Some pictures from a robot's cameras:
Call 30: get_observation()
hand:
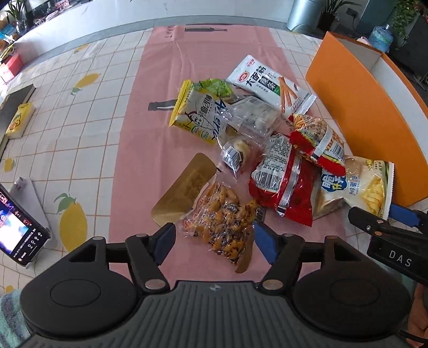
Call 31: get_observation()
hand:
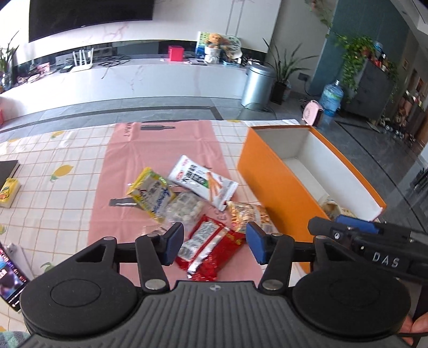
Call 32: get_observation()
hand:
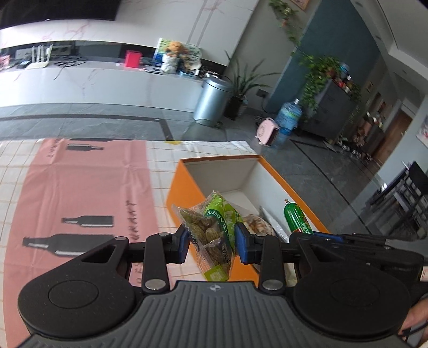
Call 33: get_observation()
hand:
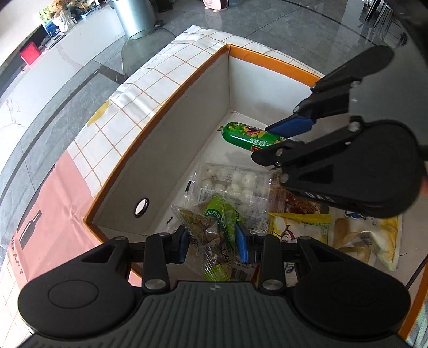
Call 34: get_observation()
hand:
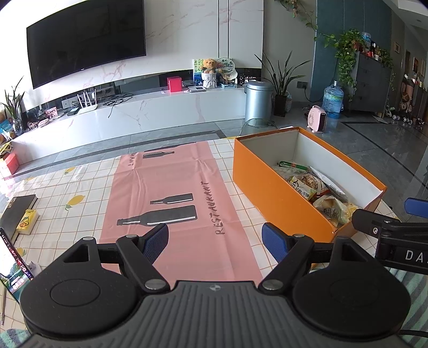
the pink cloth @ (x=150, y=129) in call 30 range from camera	9.8 in
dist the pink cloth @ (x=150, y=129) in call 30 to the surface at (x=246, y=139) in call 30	5.0 in
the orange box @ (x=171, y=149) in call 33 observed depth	7.5 in
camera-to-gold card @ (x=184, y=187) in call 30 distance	7.7 in
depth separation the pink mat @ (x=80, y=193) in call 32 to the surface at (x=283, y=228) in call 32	4.2 in
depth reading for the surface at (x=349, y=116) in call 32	108.9 in
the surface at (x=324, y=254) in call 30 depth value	2.9 in
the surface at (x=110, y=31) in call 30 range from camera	41.9 in
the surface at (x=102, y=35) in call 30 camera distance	41.1 in
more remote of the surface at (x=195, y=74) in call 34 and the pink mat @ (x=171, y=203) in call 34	The surface at (x=195, y=74) in call 34
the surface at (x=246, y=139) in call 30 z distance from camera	8.5 in
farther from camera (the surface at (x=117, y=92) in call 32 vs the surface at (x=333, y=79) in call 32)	The surface at (x=333, y=79) in call 32
